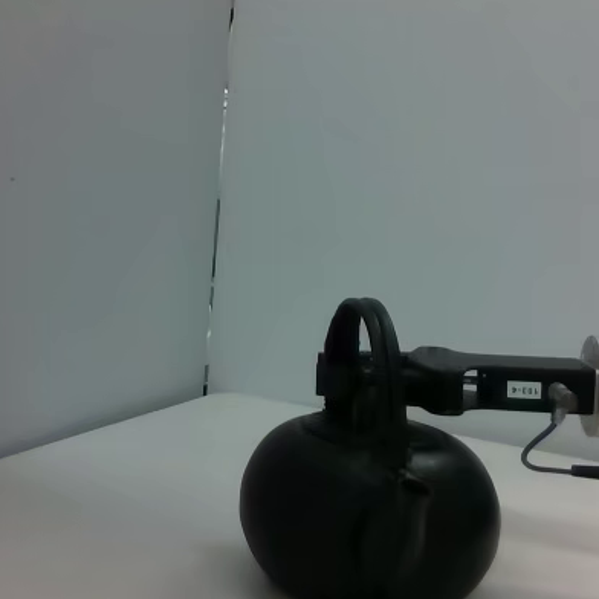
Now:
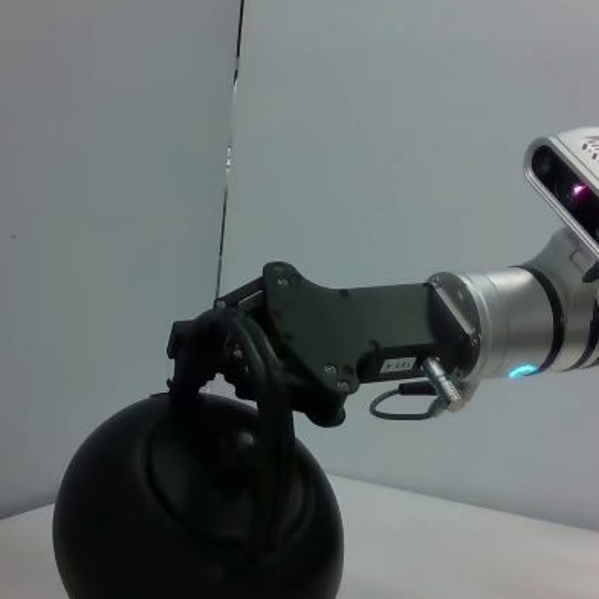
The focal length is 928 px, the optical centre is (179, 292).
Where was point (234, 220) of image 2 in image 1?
[231, 161]
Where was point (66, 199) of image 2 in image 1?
[62, 141]
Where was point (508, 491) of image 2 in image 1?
[502, 422]
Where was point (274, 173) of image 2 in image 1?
[270, 112]
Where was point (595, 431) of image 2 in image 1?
hidden
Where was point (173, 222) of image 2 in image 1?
[170, 163]
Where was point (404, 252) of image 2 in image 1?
[400, 190]
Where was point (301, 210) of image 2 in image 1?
[298, 149]
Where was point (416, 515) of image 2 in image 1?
hidden
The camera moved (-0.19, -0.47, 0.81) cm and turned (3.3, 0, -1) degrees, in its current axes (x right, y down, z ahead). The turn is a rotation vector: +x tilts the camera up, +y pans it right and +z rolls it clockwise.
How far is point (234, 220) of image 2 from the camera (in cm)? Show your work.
In image 1: (231, 161)
Lens distortion: small
Corrected for the turn = (231, 161) rotated by (-3.3, 0, 1) degrees = (232, 216)
Parallax in y = 216 - 220 = -4 px, too small to triangulate
Depth by eye ≈ 94.6 cm
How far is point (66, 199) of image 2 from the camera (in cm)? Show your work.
In image 1: (62, 141)
Lens distortion: small
Corrected for the turn = (62, 141) rotated by (-3.3, 0, 1) degrees = (65, 193)
Parallax in y = 193 - 199 = -6 px, too small to triangulate
Depth by eye ≈ 71.7 cm
